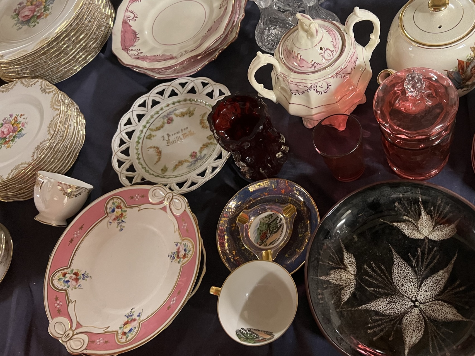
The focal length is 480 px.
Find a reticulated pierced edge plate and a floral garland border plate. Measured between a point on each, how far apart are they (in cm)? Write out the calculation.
Reticulated pierced edge plate: at (139, 116), depth ≈ 72.4 cm
Floral garland border plate: at (154, 121), depth ≈ 71.6 cm
Offset in the image plane ≈ 2.6 cm
Depth offset = 72.4 − 71.6 = 0.8 cm
Total distance = √(offset in the image plane² + depth offset²) = √(2.6² + 0.8²) = 2.7 cm
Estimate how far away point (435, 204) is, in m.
0.547
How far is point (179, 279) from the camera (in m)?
0.586
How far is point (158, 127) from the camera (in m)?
0.709
